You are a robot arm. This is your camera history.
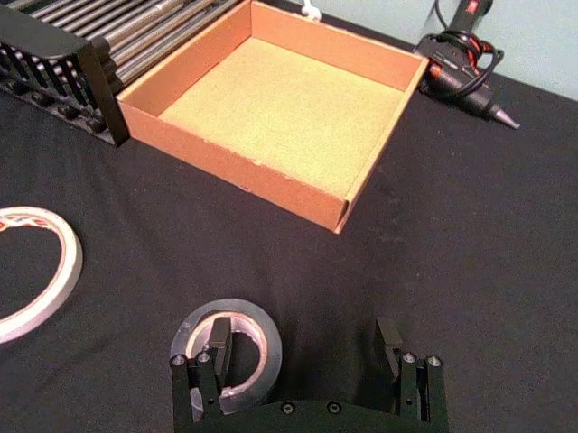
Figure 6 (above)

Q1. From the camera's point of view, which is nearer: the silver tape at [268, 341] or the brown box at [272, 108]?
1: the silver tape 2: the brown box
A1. 1

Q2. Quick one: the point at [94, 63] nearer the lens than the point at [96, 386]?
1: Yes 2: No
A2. 2

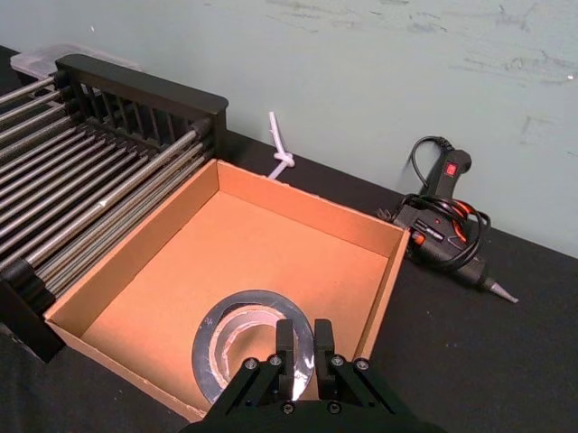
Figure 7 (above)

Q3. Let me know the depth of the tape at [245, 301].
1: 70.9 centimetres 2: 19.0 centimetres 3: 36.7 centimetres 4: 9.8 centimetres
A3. 2

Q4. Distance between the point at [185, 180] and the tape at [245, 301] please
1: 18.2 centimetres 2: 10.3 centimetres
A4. 1

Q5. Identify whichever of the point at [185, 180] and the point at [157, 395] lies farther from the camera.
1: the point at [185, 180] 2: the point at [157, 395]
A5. 1

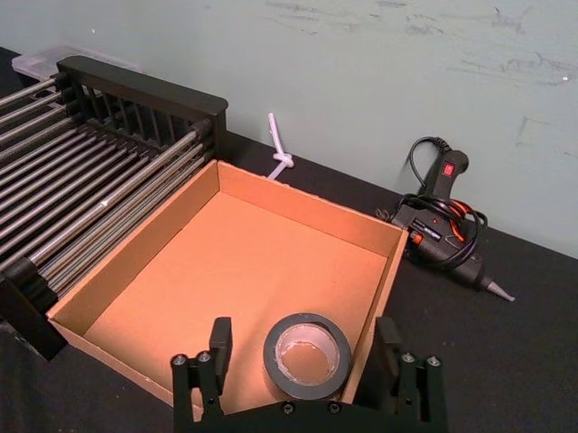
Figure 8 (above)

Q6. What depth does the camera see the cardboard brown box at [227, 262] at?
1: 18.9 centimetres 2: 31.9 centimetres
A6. 2

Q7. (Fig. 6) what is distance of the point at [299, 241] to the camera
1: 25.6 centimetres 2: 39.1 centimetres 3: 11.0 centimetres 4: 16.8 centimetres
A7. 1

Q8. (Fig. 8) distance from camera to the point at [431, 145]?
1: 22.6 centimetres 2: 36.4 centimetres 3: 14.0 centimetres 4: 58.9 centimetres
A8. 2

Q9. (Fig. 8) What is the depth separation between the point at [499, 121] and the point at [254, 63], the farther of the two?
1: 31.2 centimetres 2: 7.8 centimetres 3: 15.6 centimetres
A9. 2

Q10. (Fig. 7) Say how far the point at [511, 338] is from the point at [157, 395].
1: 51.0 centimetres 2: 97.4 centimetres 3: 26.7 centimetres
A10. 3

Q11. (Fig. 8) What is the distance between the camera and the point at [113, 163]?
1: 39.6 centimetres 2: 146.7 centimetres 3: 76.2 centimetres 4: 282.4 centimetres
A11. 1

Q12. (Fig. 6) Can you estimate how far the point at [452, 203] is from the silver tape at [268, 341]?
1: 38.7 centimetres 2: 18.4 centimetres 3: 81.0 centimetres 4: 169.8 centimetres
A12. 2

